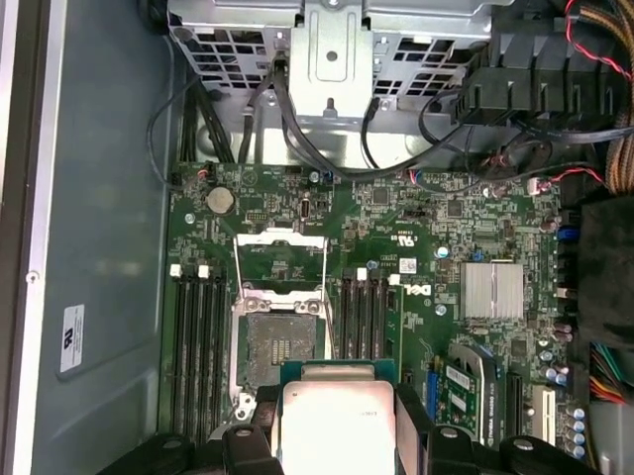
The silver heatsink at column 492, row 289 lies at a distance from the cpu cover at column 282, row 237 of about 162 mm.
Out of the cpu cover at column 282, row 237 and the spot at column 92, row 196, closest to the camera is the spot at column 92, row 196.
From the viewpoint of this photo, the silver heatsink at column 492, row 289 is 292 mm away.
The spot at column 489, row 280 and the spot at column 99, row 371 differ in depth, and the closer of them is the spot at column 99, row 371.
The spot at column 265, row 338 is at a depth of 294 mm.
